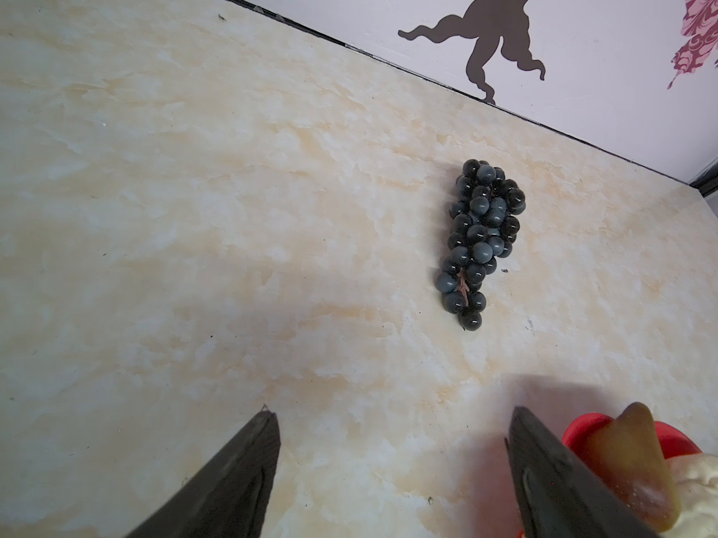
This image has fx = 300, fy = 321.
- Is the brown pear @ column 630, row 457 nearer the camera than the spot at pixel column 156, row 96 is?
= Yep
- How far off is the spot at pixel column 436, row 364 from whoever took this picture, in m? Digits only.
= 0.242
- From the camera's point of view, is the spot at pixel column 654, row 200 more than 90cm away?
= Nope
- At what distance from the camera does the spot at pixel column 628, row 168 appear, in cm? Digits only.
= 50.3
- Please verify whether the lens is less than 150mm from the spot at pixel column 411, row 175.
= Nope
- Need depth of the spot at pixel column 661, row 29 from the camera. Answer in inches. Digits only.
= 15.6
